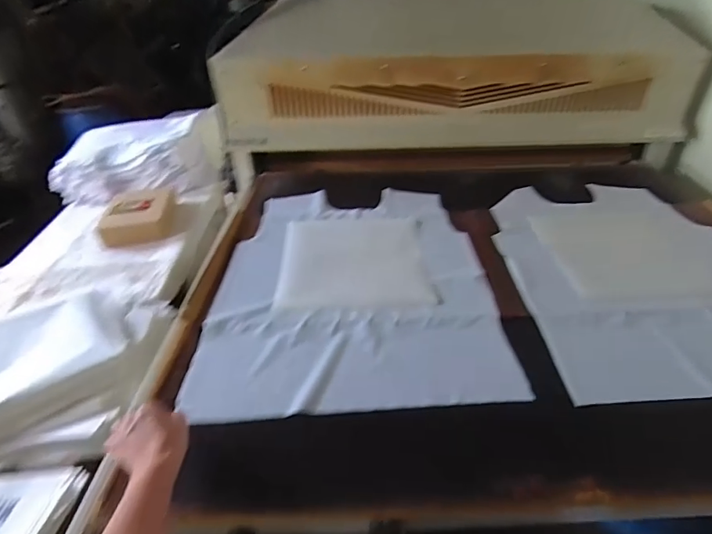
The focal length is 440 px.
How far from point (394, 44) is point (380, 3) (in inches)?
4.06

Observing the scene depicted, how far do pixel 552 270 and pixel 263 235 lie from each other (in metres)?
0.669

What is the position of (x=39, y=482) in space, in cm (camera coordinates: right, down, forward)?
(-52.9, 36.2, 77.5)

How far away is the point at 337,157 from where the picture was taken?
4.703 feet

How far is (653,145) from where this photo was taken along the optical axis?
1.362m

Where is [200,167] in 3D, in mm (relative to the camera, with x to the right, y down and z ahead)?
(-635, -409, 1849)

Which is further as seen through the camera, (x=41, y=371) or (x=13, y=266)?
(x=13, y=266)

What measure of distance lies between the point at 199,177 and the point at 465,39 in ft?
3.945

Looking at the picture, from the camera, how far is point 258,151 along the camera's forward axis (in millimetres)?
1379

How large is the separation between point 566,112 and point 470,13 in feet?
1.466

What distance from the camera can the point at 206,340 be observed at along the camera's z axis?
0.789m

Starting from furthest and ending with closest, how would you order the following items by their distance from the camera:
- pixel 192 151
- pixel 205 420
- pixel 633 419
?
1. pixel 192 151
2. pixel 633 419
3. pixel 205 420

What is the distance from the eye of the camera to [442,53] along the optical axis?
1155 millimetres

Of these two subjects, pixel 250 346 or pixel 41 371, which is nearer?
pixel 250 346

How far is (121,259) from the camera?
146.8 centimetres

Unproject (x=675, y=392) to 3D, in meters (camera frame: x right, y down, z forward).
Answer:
(0.519, 0.204, 0.674)

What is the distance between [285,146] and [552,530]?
1177mm

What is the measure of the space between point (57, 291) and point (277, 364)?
98.1 cm

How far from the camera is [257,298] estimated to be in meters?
0.873

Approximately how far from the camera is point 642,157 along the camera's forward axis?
1.399 m

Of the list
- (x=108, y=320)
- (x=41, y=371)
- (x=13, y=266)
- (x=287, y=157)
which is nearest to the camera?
(x=41, y=371)

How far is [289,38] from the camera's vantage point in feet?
3.900

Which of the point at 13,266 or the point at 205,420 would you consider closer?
the point at 205,420
